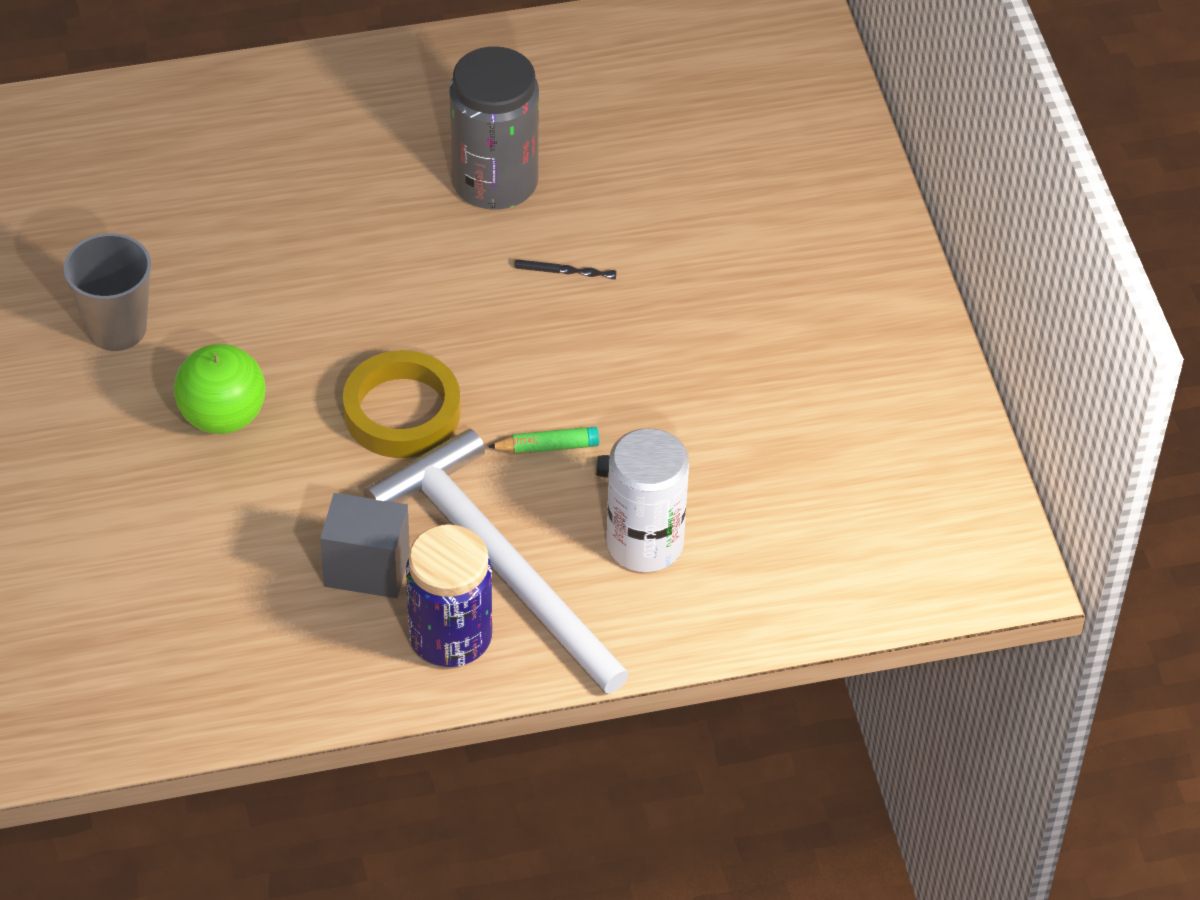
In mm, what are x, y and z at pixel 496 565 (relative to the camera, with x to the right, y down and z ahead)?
(-87, 97, 2742)

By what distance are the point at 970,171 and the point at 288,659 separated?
747mm

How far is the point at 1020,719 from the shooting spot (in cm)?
302.2

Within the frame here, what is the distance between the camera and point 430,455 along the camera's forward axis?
2.803 metres

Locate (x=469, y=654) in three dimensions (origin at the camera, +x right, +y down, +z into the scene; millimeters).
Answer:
(-108, 169, 2685)

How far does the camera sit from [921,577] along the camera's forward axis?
2.765 meters

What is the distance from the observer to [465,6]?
14.480 ft

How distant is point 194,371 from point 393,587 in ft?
0.866

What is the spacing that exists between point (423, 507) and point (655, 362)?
26.1 cm

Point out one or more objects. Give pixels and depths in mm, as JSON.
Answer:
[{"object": "block", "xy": [365, 545], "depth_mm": 2690}, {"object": "jar", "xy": [494, 128], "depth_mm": 2923}]

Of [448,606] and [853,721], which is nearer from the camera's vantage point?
[448,606]

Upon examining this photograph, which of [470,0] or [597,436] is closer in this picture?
[597,436]

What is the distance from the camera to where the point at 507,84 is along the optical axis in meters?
2.918

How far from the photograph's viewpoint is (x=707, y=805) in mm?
3637

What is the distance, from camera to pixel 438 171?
9.987ft

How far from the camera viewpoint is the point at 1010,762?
10.112ft

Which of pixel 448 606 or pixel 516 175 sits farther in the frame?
pixel 516 175

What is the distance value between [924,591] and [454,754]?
3.415ft
